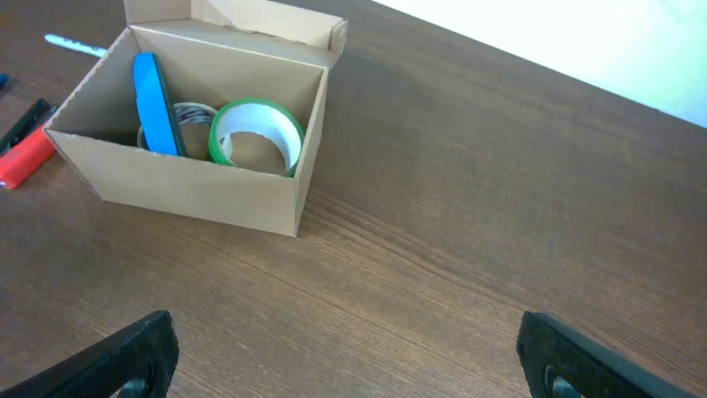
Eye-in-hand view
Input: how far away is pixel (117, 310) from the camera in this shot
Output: Its depth is about 30cm.
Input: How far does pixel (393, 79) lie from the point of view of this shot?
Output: Pixel (393, 79) sits about 50cm away.
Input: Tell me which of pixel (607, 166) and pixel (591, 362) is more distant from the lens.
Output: Pixel (607, 166) is farther.
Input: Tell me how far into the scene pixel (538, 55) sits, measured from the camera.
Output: It's roughly 57cm from the lens.
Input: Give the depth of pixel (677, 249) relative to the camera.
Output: It's 42cm away.
